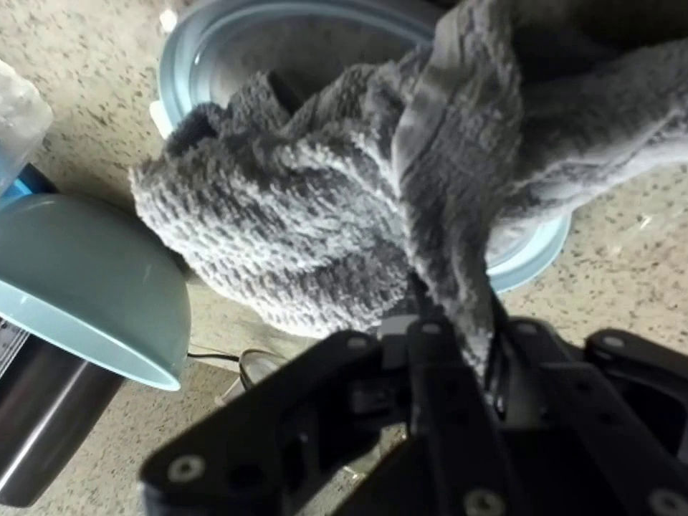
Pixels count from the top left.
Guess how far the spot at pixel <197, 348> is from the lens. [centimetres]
around 75.7 cm

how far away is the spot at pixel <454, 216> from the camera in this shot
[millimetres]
around 139 mm

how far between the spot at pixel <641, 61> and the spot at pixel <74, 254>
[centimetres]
around 33.7 cm

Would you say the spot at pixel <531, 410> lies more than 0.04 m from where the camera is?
yes

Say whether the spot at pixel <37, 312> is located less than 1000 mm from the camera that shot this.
yes

